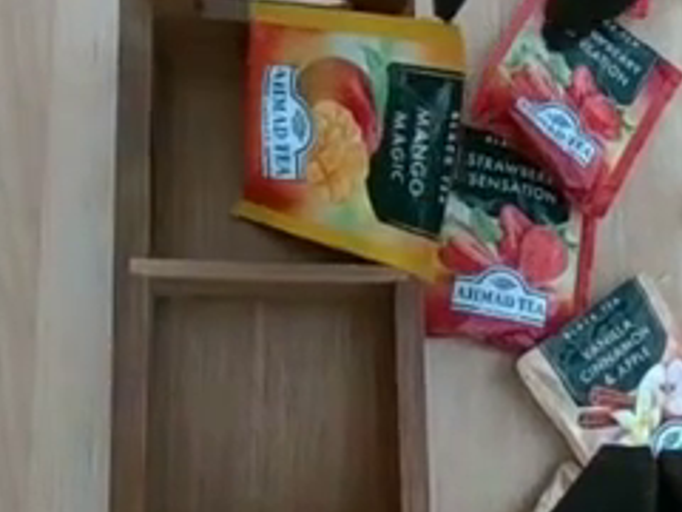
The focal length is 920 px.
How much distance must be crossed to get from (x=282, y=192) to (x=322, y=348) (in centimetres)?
5.1

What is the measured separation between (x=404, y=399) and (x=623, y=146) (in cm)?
13.3

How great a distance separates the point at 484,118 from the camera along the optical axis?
0.311 meters

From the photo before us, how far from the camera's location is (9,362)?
0.933ft

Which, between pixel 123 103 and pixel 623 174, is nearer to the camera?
pixel 123 103

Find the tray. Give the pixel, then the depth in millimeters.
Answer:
(279,419), 286 millimeters

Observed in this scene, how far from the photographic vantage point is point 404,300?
0.255 meters

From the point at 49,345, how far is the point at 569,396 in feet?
0.512

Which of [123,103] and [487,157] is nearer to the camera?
[123,103]

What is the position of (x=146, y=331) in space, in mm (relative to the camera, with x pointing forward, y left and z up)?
(247, 47, -19)

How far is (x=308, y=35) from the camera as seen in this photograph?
262mm

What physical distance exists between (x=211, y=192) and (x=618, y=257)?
0.453 ft

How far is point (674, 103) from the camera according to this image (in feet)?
1.087

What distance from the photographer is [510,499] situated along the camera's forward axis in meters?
0.296

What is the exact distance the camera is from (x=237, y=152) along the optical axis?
30.1cm

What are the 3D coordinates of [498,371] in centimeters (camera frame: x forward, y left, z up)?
(30.3, -5.3, -3.8)

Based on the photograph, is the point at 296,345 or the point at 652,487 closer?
the point at 652,487

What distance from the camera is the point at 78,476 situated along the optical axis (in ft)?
0.922
